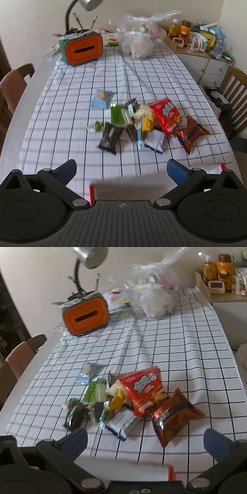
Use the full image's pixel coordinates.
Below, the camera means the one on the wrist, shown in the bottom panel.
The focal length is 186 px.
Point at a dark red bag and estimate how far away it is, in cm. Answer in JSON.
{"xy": [172, 413], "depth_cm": 33.6}
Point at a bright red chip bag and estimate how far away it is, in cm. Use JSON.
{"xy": [145, 388], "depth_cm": 39.7}
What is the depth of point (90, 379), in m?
0.524
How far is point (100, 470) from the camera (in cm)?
25.3
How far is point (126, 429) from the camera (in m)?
0.371
